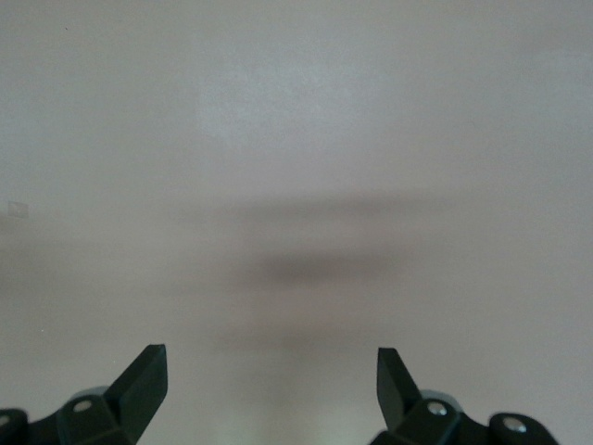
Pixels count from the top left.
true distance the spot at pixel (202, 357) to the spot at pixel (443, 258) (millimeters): 404
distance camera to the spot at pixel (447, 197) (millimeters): 509
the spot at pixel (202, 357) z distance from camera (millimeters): 570
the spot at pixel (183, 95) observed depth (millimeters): 485
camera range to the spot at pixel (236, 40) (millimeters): 469
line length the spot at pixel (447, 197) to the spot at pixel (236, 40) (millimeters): 360
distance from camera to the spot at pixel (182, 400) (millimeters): 587
